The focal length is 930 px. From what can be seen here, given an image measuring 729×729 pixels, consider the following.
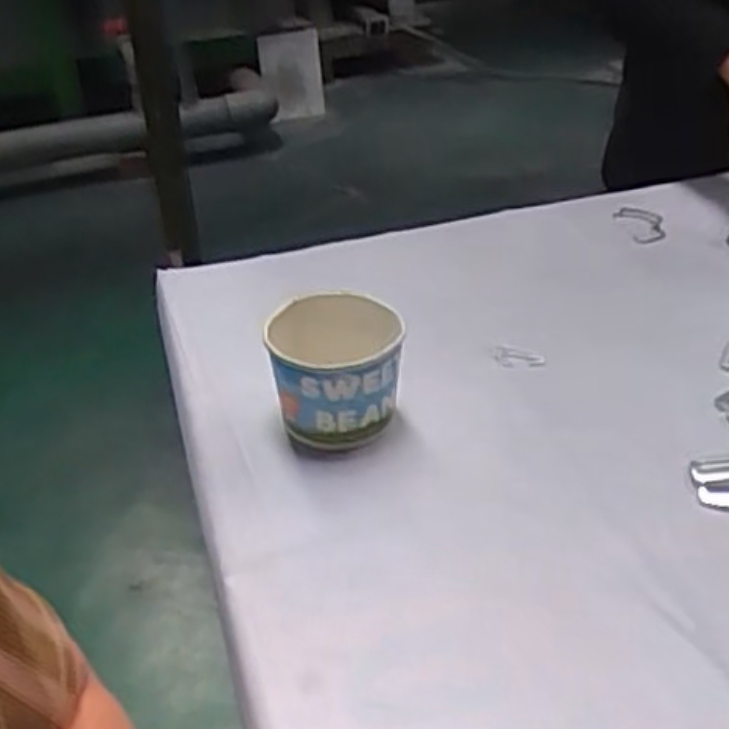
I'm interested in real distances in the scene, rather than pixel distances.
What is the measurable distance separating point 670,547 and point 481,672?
14.5 cm

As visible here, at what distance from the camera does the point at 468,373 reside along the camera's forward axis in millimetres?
709

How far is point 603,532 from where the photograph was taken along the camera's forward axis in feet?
1.850

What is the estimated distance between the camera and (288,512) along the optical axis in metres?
0.605

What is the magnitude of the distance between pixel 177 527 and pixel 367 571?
1.133 metres

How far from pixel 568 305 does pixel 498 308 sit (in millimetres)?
57

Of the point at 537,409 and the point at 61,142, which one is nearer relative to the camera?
the point at 537,409

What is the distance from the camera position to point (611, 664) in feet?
1.579

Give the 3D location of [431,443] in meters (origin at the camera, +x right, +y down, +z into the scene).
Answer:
(0.047, 0.056, 0.661)

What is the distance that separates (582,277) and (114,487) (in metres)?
1.265

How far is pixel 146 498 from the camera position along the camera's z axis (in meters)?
1.726

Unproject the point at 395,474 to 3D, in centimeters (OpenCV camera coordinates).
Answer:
(2.1, 7.5, 63.4)

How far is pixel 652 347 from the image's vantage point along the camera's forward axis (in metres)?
0.713

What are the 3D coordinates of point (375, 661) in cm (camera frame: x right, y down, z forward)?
(0.6, 15.8, 49.3)

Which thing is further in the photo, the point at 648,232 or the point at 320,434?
the point at 648,232

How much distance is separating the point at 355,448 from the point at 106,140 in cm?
233.7

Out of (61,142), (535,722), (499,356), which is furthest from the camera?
(61,142)

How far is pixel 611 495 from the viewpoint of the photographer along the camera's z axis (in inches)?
23.16

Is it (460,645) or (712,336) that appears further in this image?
(712,336)

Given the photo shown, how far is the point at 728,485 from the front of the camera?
0.581 metres

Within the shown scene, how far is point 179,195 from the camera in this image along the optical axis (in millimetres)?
1647

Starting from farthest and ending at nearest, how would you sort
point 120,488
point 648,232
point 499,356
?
point 120,488, point 648,232, point 499,356

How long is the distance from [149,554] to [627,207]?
1.071 m
